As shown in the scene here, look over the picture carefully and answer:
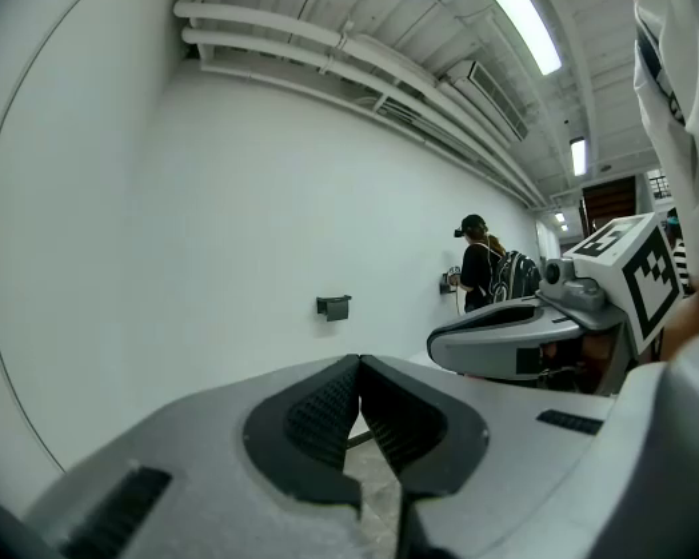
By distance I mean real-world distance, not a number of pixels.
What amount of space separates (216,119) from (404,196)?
145.5 cm

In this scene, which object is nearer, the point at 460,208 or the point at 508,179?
the point at 460,208

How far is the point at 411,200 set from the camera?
5.177ft

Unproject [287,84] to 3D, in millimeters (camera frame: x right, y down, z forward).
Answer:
(-435, -1304, 977)

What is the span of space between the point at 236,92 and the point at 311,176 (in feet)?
2.595

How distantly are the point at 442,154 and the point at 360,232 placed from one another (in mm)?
1555

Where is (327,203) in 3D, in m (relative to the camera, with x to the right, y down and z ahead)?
(-0.140, -0.476, 1.206)

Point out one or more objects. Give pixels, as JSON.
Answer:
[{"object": "ceiling pipes", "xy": [320, 32]}, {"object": "long ceiling strip light", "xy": [527, 18]}]

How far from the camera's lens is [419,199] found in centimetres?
162.9

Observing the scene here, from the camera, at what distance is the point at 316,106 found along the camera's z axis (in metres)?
1.166

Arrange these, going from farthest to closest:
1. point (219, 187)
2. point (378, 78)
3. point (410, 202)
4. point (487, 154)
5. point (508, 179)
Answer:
point (508, 179) > point (487, 154) > point (410, 202) > point (378, 78) > point (219, 187)

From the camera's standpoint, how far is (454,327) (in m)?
0.155

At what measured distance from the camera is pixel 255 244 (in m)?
1.004

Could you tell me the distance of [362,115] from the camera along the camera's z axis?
1360 mm

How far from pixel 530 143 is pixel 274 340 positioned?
3.755 meters

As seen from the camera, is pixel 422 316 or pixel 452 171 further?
pixel 452 171

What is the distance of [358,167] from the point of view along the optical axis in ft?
4.355

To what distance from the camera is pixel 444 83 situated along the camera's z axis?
1.052 m
